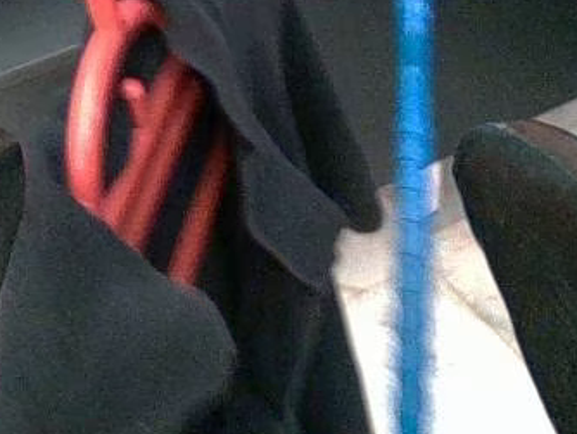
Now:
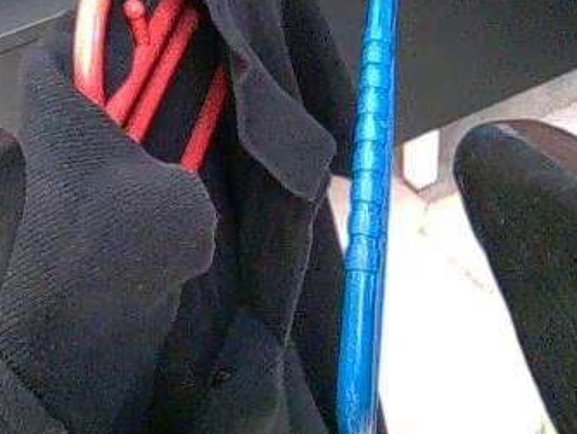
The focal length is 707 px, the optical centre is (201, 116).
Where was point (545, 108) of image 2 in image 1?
hidden
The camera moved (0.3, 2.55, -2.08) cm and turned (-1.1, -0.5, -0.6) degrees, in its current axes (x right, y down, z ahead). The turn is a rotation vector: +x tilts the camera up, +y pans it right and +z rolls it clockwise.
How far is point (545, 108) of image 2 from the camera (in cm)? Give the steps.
Same point in image 1: hidden, so can't triangulate
Depth ≈ 117.6 cm
